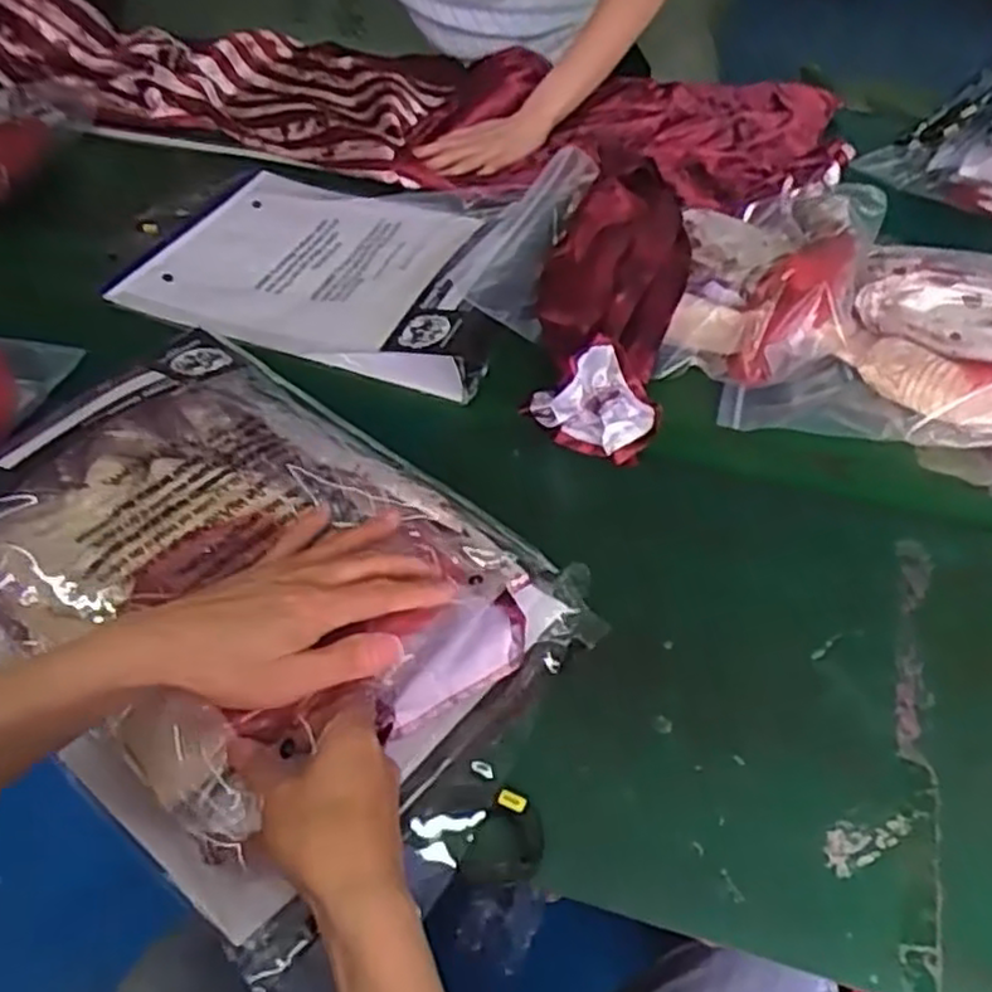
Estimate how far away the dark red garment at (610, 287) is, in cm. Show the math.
Edges: (640, 155), (576, 450)
True size ~ 27.7 cm
Apparent size = sqrt((640 - 576)**2 + (450 - 155)**2) = 302 px
Focal length ~ 870 px
Distance = focal length * true size / apparent size = 870 * 27.7 / 302 = 79.8 cm
